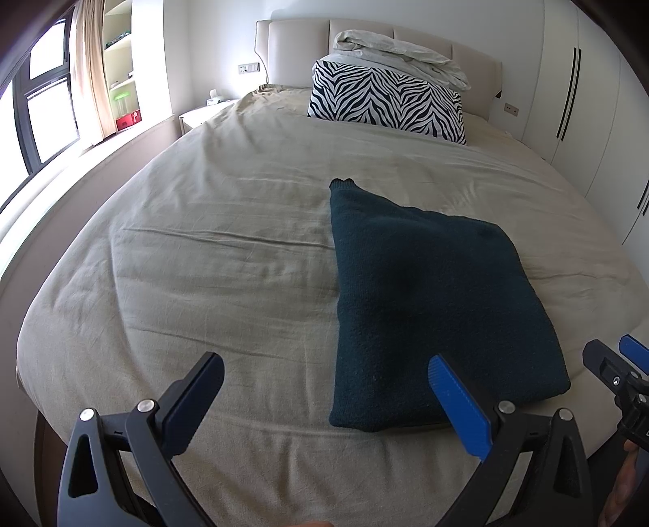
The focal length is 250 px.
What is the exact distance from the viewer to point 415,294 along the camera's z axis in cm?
19.6

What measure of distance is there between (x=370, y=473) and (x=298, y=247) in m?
0.24

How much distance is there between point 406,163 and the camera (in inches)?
18.93

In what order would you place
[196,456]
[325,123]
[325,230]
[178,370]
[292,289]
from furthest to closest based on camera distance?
[325,123] → [325,230] → [292,289] → [178,370] → [196,456]

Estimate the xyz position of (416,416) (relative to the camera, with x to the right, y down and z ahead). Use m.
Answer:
(0.060, 0.088, 0.137)

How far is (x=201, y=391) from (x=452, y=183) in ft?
1.77

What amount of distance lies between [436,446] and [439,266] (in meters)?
0.16

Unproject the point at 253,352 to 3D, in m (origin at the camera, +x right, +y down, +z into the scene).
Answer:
(-0.061, 0.062, 0.205)

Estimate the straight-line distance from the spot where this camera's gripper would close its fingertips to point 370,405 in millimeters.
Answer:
54

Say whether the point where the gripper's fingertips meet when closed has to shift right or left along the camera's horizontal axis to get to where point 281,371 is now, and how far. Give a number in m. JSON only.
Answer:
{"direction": "left", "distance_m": 0.035}

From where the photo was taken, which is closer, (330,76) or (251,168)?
(251,168)

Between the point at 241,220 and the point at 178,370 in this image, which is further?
the point at 241,220

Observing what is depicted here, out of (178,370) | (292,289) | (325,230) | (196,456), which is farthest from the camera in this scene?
(325,230)

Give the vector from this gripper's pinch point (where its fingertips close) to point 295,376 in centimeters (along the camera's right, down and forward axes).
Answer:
(-2.3, 4.3, 6.2)

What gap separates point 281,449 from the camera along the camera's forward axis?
153 mm

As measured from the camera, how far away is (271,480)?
13.5 centimetres

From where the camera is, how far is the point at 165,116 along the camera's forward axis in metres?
1.40

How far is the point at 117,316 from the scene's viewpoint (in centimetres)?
20.9

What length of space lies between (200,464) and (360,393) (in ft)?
0.45

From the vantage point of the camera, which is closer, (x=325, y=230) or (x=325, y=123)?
(x=325, y=230)

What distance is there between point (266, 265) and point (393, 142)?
22.09 inches

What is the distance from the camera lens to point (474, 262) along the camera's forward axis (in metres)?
0.23

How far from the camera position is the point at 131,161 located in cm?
109.0

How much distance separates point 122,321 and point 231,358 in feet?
0.47

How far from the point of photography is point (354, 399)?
14.7cm

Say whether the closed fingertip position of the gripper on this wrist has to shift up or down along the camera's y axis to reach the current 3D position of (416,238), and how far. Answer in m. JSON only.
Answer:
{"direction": "up", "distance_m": 0.077}

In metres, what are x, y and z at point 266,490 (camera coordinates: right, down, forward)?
(-0.042, 0.152, 0.130)
